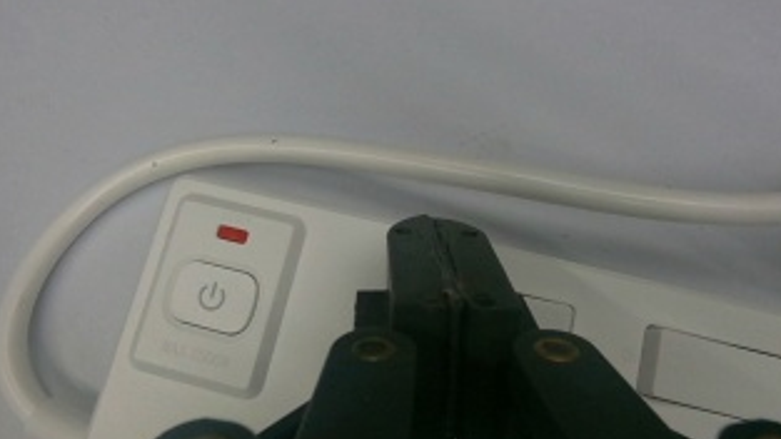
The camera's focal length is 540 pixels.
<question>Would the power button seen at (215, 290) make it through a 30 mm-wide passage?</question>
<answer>yes</answer>
